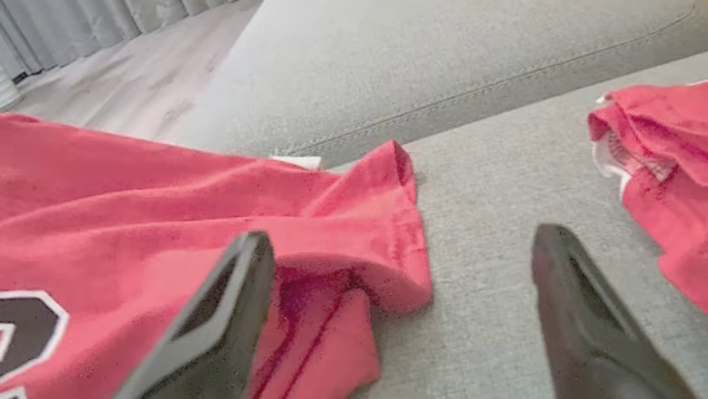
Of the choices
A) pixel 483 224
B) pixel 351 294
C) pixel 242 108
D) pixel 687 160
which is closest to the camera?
pixel 687 160

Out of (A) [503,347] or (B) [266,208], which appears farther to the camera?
(B) [266,208]

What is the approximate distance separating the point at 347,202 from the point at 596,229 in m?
0.12

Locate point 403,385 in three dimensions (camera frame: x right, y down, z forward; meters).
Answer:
(0.016, 0.061, 0.210)

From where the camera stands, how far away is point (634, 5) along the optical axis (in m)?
0.54

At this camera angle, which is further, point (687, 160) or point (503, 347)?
point (503, 347)

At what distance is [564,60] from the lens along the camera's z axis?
0.52 meters

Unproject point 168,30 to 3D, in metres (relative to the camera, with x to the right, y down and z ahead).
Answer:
(-0.973, -0.889, 3.441)

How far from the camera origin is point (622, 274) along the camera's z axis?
21.6 cm

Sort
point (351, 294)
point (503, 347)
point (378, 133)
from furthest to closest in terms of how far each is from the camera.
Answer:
point (378, 133), point (351, 294), point (503, 347)

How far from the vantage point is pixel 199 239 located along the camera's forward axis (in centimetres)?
26.8

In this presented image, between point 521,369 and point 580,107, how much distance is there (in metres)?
0.20

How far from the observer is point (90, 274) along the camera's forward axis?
0.24 metres

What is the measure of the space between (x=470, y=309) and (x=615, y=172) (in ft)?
0.26

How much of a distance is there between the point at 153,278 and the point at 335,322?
2.82 inches

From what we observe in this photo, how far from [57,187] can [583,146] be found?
0.25 m

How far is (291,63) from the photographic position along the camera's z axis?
0.68 meters

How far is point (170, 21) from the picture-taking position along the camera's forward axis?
3.65 meters

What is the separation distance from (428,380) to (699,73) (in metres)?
0.26

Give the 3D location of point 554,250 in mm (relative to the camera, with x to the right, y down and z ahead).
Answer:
(30, 8, 96)

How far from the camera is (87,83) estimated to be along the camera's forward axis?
3.01 m

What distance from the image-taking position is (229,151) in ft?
1.94

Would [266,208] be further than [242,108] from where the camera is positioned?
No
